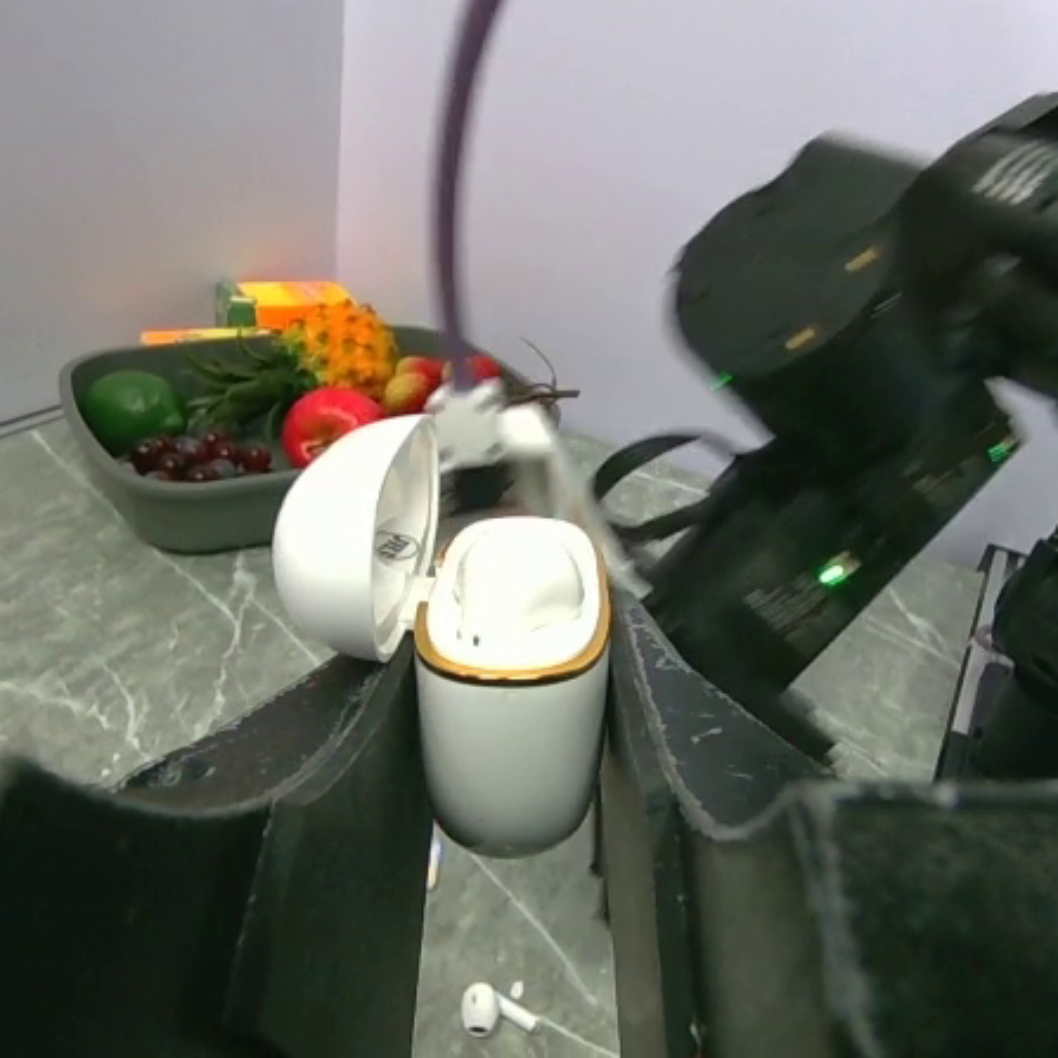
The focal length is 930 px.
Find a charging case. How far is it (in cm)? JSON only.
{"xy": [507, 614], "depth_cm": 10.3}
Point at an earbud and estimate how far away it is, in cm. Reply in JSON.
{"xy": [486, 1004], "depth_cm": 37.1}
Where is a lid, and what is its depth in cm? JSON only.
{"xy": [356, 531], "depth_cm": 10.4}
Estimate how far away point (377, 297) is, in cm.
99.7
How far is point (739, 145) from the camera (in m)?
0.758
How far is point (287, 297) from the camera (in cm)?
90.4
